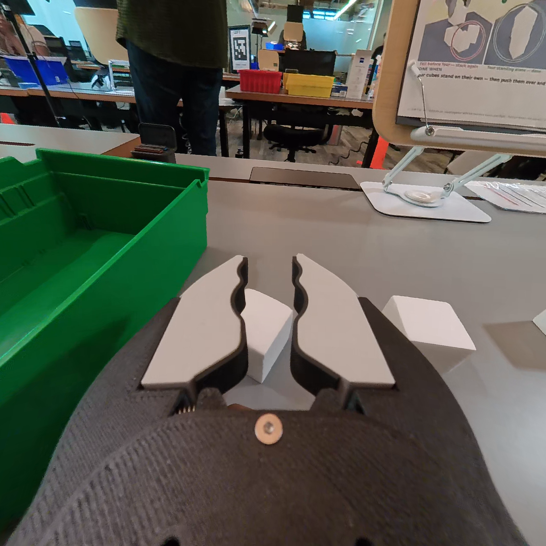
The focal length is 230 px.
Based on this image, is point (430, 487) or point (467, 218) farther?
point (467, 218)

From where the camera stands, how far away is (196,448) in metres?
0.047

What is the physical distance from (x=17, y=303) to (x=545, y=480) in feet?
1.489

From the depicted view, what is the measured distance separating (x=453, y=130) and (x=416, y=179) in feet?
1.010

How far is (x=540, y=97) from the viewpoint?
31.9 cm

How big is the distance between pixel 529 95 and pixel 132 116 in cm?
193.4

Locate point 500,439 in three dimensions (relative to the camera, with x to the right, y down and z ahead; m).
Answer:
(0.168, 0.122, 0.169)

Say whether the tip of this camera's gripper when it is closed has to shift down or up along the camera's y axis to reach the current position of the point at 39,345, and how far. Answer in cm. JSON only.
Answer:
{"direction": "down", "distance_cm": 4.1}

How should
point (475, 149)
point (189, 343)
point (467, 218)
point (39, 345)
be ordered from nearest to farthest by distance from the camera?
1. point (189, 343)
2. point (39, 345)
3. point (475, 149)
4. point (467, 218)

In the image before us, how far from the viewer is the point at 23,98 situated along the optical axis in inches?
59.18

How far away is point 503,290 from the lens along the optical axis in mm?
294

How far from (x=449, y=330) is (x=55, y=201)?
17.64 inches

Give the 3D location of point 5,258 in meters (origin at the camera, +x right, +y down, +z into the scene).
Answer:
(-0.286, -0.015, 0.245)

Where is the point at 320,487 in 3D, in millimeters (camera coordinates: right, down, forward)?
(9, 39, 42)

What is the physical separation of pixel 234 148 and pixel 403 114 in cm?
345.0

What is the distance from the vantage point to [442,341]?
171 millimetres

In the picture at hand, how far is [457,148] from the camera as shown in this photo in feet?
1.148

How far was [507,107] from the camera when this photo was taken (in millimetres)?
323

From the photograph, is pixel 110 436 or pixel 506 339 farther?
pixel 506 339

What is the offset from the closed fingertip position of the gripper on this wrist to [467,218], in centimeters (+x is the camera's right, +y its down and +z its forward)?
(37.5, -9.5, 29.4)

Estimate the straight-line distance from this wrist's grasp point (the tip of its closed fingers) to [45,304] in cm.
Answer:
24.7

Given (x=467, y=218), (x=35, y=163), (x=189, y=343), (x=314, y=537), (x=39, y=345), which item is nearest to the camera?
(x=314, y=537)

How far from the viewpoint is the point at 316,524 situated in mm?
38

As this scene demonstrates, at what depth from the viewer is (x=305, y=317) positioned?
3.30 inches

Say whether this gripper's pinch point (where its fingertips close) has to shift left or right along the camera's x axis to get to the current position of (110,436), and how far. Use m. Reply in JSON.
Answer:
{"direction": "left", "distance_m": 0.035}

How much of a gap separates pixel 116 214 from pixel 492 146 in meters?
0.550

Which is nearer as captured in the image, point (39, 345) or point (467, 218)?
point (39, 345)
